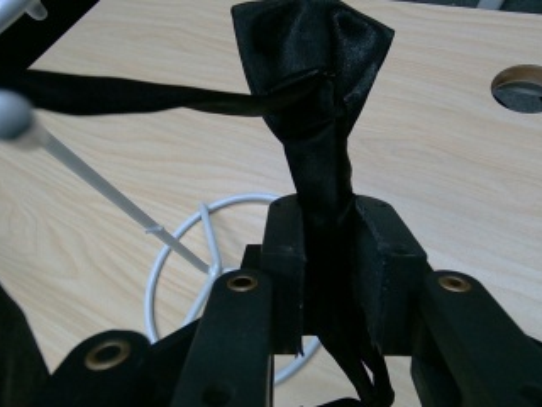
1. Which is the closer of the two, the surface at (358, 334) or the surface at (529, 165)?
Should be the surface at (358, 334).
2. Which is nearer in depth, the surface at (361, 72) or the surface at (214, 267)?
The surface at (361, 72) is in front.
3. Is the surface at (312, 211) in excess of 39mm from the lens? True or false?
true
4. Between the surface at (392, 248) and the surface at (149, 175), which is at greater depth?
The more distant is the surface at (149, 175).
